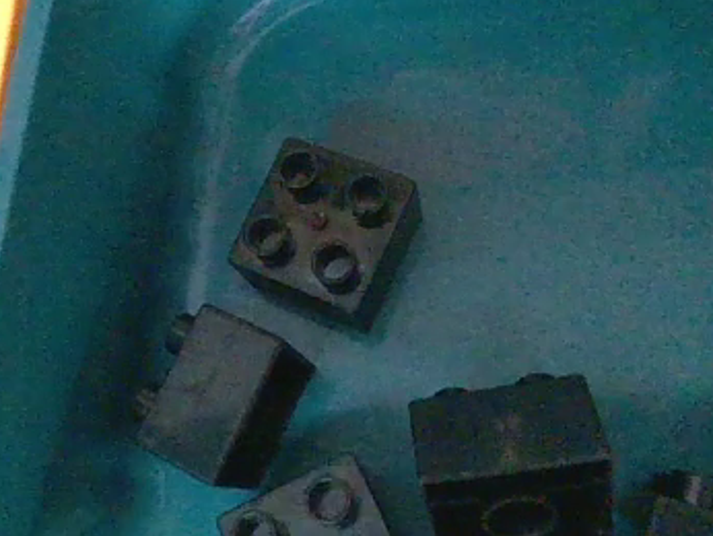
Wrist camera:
**Question:** Distance of the spot at (250,79) from the lens (millimetres)? Leave out the unit.
**Answer:** 208

**Question:** Distance of the spot at (264,5) from the lens (millimetres)? Leave out the unit.
**Answer:** 209

**Question:** Distance of the spot at (470,400) from the lens (millimetres)? Leave out the unit.
**Answer:** 153

